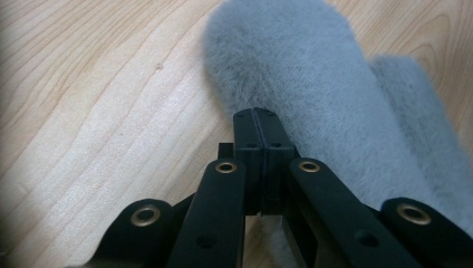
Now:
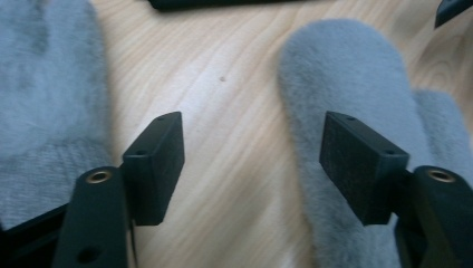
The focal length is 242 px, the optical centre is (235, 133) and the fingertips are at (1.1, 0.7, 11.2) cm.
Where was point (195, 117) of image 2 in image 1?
[120, 116]
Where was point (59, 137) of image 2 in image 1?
out of view
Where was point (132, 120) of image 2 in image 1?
[32, 121]
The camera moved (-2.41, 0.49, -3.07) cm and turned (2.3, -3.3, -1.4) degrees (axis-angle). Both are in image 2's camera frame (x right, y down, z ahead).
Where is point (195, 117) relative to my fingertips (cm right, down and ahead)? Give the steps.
Same point in image 1: (120, 116)
Lens distortion: small
Without the rotation = (120, 116) rotated by (-2.3, 3.3, 1.4) degrees = (137, 123)
Shift in x = 137 − 195 = -58 px
Pixels from centre = 137 − 235 = -98 px
Depth = (focal length × move right − pixels from centre × move ahead) / shift = (242 × (-2.41) − (-98) × (-3.07)) / (-58) = (-583.22 − 300.86) / (-58) = -884.08 / (-58) = 15.2 cm
Right of the camera = (x − centre x) × depth / focal length = (195 − 235) × 15.2 / 242 = -2.5 cm
Down from the camera = (y − centre y) × depth / focal length = (117 − 133) × 15.2 / 242 = -1.0 cm
From the fingertips = (right, down, depth) − fingertips = (-2.5, -1.0, 15.2) − (1.1, 0.7, 11.2) = (-3.6, -1.7, 4.0) cm
If I closed now, would that point be between the fingertips? no
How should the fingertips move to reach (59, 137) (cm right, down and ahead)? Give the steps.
Same point in image 1: out of view, so can't triangulate
Depth by eye ≈ 10.9 cm
Right of the camera = (x − centre x) × depth / focal length = (59 − 235) × 10.9 / 242 = -7.9 cm
Down from the camera = (y − centre y) × depth / focal length = (137 − 133) × 10.9 / 242 = 0.2 cm
From the fingertips = (right, down, depth) − fingertips = (-7.9, 0.2, 10.9) − (1.1, 0.7, 11.2) = (-9.0, -0.5, -0.3) cm
If I closed now, would that point be between the fingertips? no
